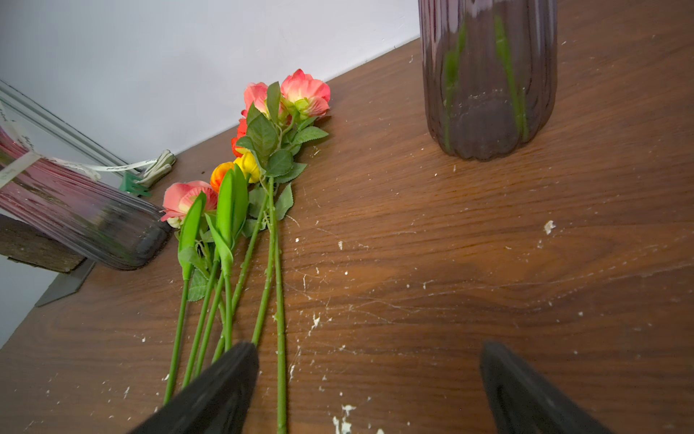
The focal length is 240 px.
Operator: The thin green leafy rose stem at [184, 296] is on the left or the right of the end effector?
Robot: left
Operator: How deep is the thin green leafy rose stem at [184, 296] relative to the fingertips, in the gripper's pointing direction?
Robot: around 15.7 centimeters
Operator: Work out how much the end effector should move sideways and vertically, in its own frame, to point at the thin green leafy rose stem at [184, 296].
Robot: left by 20.6 centimeters; down by 12.1 centimeters
